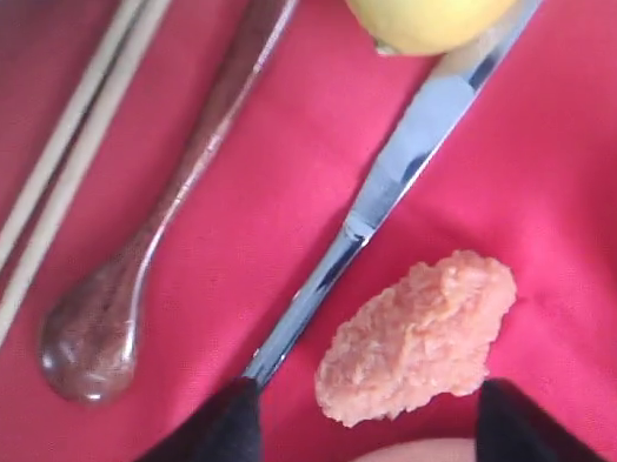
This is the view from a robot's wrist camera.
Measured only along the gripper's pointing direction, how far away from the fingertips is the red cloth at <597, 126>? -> 8.1 cm
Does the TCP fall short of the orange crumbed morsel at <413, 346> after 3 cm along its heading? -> yes
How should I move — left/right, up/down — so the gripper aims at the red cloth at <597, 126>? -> right by 7.1 cm, then up by 4.9 cm
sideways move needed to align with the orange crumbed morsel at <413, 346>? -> right by 1.3 cm
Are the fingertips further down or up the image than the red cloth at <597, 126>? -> down
